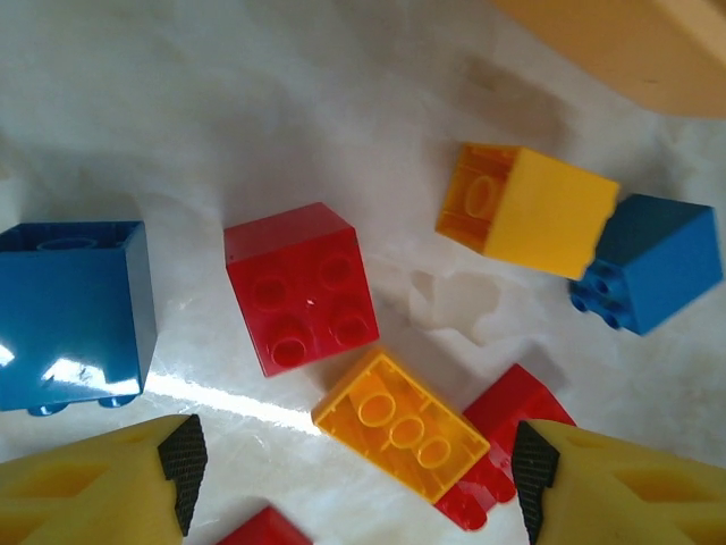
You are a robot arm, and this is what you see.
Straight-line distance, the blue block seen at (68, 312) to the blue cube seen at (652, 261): 17.1 cm.
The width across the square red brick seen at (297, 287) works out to 3.1 cm.
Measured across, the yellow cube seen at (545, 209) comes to 3.1 cm.
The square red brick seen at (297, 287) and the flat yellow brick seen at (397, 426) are 7.5 cm apart.
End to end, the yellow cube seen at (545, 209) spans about 4.9 cm.
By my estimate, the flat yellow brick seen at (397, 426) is 15.5 cm from the camera.
